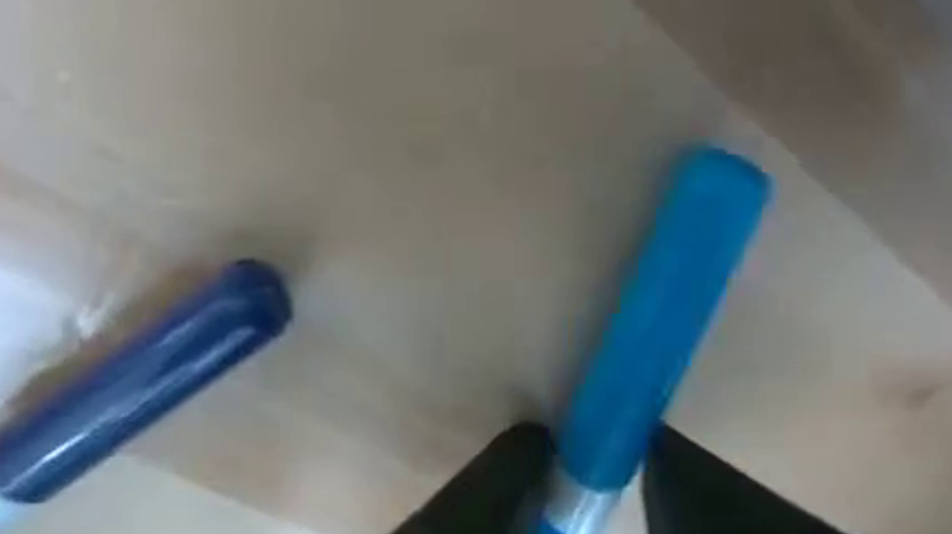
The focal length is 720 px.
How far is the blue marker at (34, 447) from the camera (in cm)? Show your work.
Real size ≈ 1.0 cm
Edges: (15, 420), (63, 489)
Apparent size = √((63 − 15)² + (489 − 420)²) = 84 px
Distance = focal length × real size ÷ apparent size = 720 × 1.0 ÷ 84 = 8.6 cm
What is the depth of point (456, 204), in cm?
8.4
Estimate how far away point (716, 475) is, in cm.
8.6
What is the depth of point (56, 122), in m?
0.08
